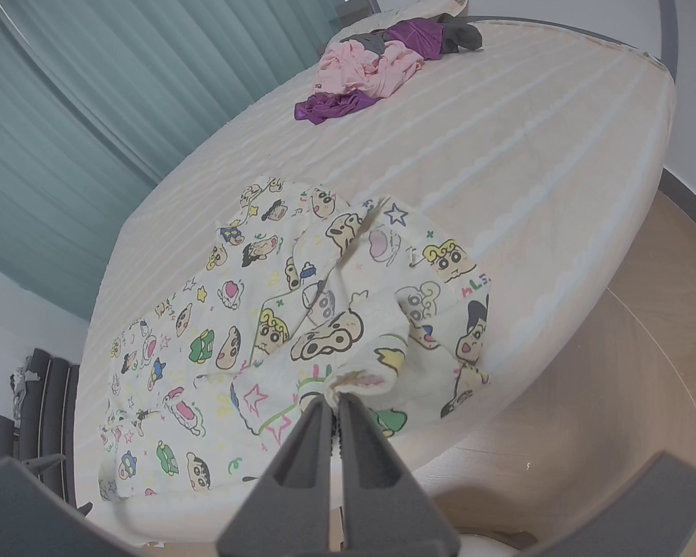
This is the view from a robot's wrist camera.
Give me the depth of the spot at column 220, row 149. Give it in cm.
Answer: 71.0 centimetres.
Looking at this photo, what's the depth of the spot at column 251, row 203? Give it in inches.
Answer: 14.6 inches.
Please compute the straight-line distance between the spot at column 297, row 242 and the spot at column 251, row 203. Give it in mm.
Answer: 171 millimetres.
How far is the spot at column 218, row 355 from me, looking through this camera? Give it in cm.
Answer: 24.2 centimetres.
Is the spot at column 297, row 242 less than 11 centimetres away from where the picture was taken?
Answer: No.
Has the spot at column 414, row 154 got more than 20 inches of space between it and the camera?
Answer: No.
